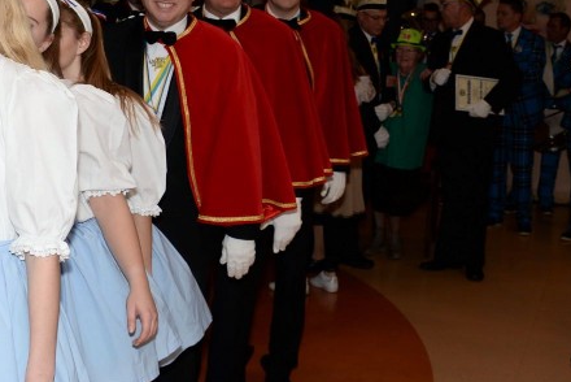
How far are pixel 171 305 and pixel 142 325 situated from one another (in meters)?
0.41

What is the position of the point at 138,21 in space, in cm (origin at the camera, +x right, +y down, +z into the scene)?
(-47, -54, 347)

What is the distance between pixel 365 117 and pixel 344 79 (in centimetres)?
180

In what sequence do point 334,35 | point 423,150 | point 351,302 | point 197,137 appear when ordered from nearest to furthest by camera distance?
point 197,137 → point 334,35 → point 351,302 → point 423,150

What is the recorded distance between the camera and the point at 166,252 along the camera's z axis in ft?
10.5

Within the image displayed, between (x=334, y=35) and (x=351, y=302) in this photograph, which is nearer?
(x=334, y=35)

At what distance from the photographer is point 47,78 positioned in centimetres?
230

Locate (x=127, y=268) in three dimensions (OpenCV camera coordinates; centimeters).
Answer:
(-39, 19, 271)

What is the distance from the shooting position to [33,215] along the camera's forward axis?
2.19 m

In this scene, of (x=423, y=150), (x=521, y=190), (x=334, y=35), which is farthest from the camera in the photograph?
(x=521, y=190)

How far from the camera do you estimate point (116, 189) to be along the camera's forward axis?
269 cm

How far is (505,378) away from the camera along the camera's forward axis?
17.0 feet

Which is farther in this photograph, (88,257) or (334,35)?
(334,35)

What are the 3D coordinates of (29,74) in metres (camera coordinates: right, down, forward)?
(-0.54, -0.24, 2.28)

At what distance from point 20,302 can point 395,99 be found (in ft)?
17.5

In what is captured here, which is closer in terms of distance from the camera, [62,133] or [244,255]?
[62,133]

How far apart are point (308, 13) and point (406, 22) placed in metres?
3.17

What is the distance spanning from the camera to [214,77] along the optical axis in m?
3.53

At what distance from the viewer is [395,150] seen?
733 centimetres

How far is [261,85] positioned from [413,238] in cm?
458

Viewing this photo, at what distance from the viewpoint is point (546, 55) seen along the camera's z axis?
354 inches

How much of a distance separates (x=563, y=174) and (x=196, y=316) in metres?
8.01

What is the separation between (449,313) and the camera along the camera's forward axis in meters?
6.20
